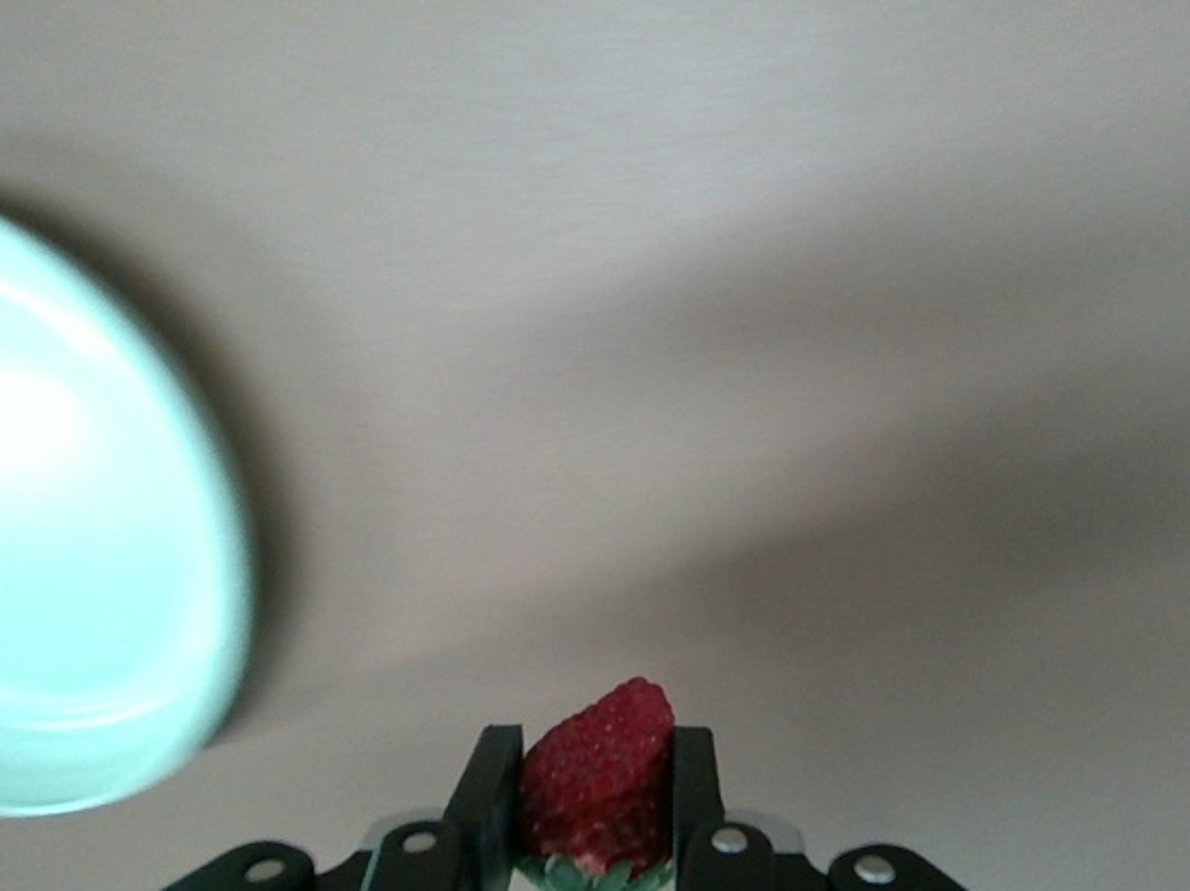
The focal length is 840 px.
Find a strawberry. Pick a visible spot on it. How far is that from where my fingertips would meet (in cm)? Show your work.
Where the fingertips would meet: at (594, 776), depth ≈ 16.4 cm
Strawberry: at (593, 779), depth ≈ 13.8 cm
Ahead = object depth − fingertip depth = 13.8 − 16.4 = -2.6 cm
Right of the fingertips ≈ 0.2 cm
Down from the fingertips ≈ -0.9 cm
Total distance = √(ahead² + right² + down²) = √((-2.6)² + 0.2² + (-0.9)²) = 2.8 cm
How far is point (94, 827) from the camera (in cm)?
29.6
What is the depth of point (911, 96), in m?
0.193
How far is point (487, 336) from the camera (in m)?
0.224
